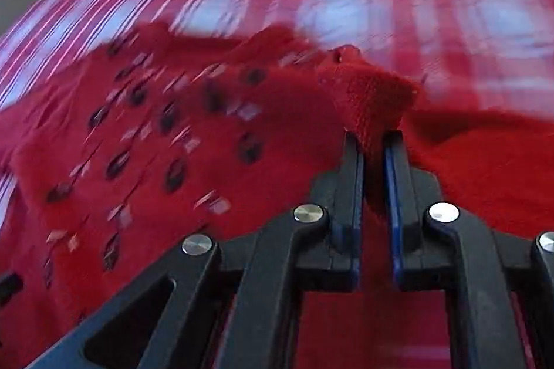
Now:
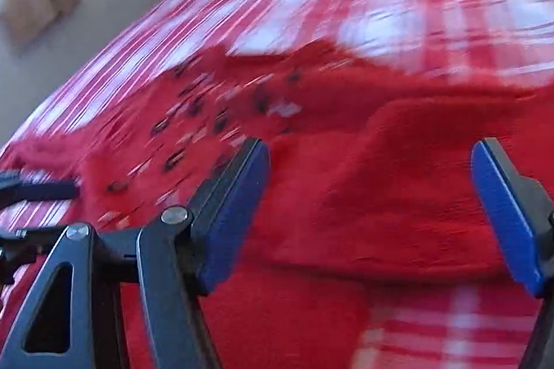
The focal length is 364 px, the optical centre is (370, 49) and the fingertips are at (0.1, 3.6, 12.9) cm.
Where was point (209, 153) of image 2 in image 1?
[160, 158]
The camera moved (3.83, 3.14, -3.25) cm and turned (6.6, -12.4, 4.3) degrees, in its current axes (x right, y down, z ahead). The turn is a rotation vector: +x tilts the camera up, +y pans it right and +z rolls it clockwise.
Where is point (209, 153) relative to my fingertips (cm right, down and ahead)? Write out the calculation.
Match in image 1: (160, 158)
Lens distortion: too large to triangulate
Estimated depth ≈ 27.4 cm
Right of the camera ≈ -13.5 cm
Down from the camera ≈ 8.8 cm
From the fingertips = (right, down, depth) − fingertips = (-13.5, 8.8, 27.4) − (0.1, 3.6, 12.9) = (-13.6, 5.2, 14.5) cm
Is that point where the fingertips would close? no
